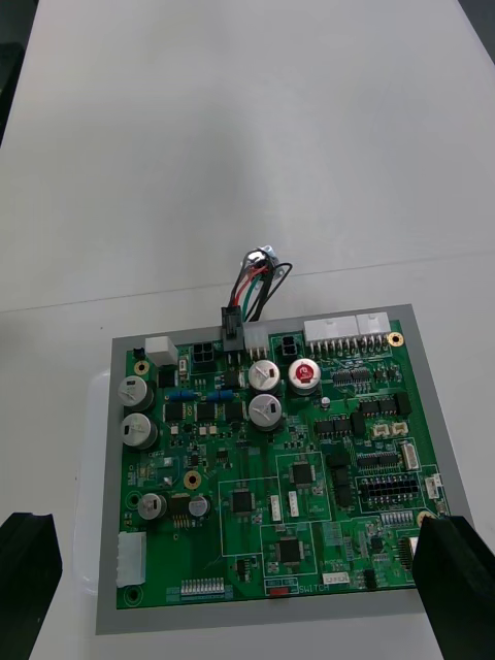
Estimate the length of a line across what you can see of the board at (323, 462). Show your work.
Real size ≈ 17.5 cm
Edges: (122, 477), (434, 454)
Size in the image = sqrt((434 - 122)^2 + (477 - 454)^2) = 313 px
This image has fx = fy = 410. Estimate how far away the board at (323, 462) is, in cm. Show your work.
Depth = focal length * real size / size in the image = 410 * 17.5 / 313 = 22.9 cm
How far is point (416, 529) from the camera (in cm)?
20.6
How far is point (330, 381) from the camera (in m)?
0.24
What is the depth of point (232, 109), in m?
0.57
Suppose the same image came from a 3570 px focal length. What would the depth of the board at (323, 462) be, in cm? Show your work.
Depth = focal length * real size / size in the image = 3570 * 17.5 / 313 = 199.6 cm
